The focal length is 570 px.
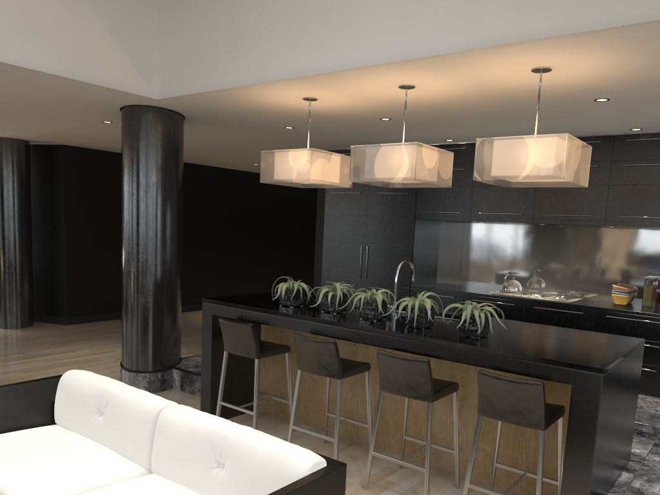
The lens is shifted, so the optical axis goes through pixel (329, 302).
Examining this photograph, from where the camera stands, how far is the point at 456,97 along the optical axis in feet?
14.3

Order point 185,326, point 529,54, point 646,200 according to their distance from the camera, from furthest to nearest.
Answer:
point 185,326 > point 646,200 > point 529,54

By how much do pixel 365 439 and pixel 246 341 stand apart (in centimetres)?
124

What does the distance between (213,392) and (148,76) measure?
275cm

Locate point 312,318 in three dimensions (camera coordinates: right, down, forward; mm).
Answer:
(-121, 119, 4039)

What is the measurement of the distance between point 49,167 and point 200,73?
5.13 meters

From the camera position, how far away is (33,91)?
15.9 ft

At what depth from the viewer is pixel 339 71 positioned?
377 cm

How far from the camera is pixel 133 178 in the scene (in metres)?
5.34

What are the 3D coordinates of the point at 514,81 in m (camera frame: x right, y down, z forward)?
(1.23, -1.48, 3.81)

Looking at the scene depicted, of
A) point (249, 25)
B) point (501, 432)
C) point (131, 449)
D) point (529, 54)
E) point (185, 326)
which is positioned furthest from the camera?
point (185, 326)

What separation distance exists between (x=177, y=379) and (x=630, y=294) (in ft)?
15.8

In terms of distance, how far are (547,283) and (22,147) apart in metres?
7.40

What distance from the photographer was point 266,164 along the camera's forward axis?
4606 mm

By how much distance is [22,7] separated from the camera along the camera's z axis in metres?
4.01

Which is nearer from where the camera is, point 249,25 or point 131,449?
point 131,449

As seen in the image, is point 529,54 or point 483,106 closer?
point 529,54

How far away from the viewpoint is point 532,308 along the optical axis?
6.18 m

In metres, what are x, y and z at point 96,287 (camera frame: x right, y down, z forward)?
(-3.76, -0.23, 9.17)

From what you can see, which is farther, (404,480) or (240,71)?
(240,71)

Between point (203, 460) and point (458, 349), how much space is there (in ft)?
5.29

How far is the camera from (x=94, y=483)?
2612 millimetres

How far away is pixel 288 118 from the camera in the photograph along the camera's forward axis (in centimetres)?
556
